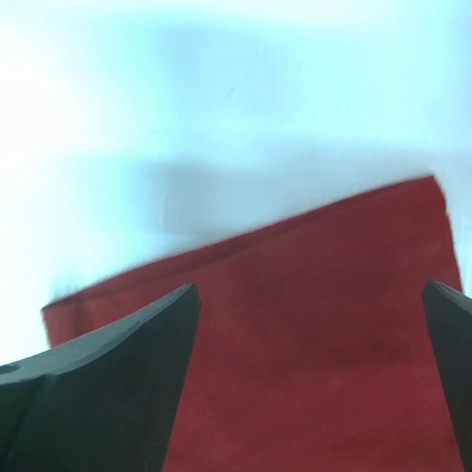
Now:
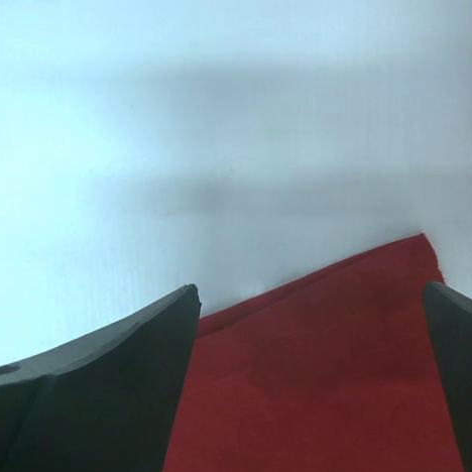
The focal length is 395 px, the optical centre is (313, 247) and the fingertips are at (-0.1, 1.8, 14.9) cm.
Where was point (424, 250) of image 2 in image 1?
[431, 196]
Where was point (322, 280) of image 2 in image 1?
[325, 218]
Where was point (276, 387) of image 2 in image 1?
[270, 329]
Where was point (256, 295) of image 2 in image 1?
[254, 228]
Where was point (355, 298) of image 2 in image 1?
[359, 238]
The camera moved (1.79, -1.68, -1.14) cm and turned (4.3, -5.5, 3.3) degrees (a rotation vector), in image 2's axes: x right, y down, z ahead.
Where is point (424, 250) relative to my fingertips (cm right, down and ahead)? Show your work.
Same point in image 1: (431, 196)
Lens distortion: small
Corrected for the turn = (431, 196) rotated by (-4.3, 5.5, -3.3) degrees = (470, 217)
Parallax in x = 470 - 424 = 46 px
Pixels from centre = 470 - 313 = 157 px
Depth = (focal length * move right - pixels from centre * move ahead) / parallax = (395 * 1.79 - 157 * (-1.14)) / 46 = (707.05 - (-178.98)) / 46 = 886.03 / 46 = 19.3 cm
Right of the camera = (x - centre x) * depth / focal length = (424 - 313) * 19.3 / 395 = 5.4 cm
Down from the camera = (y - centre y) * depth / focal length = (250 - 247) * 19.3 / 395 = 0.1 cm
From the fingertips = (right, down, depth) - fingertips = (5.4, 0.1, 19.3) - (-0.1, 1.8, 14.9) = (5.5, -1.7, 4.4) cm
Between the fingers? no
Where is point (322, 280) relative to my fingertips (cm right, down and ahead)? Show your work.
Same point in image 1: (325, 218)
Lens distortion: small
Corrected for the turn = (325, 218) rotated by (-4.3, 5.5, -3.3) degrees = (362, 246)
Parallax in x = 362 - 322 = 40 px
Pixels from centre = 362 - 313 = 49 px
Depth = (focal length * move right - pixels from centre * move ahead) / parallax = (395 * 1.79 - 49 * (-1.14)) / 40 = (707.05 - (-55.86)) / 40 = 762.91 / 40 = 19.1 cm
Right of the camera = (x - centre x) * depth / focal length = (322 - 313) * 19.1 / 395 = 0.4 cm
Down from the camera = (y - centre y) * depth / focal length = (280 - 247) * 19.1 / 395 = 1.6 cm
From the fingertips = (right, down, depth) - fingertips = (0.4, 1.6, 19.1) - (-0.1, 1.8, 14.9) = (0.5, -0.2, 4.2) cm
Between the fingers? no
